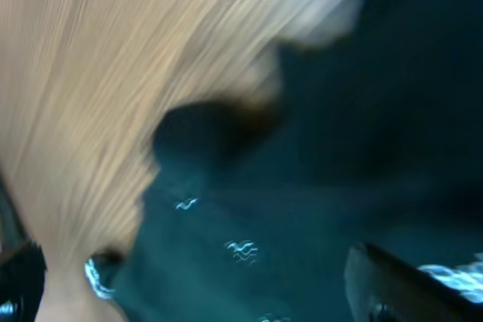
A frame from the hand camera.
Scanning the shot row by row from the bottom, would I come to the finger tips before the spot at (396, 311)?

No

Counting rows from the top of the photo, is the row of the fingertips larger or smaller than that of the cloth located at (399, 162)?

Larger

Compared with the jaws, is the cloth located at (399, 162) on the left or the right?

Right

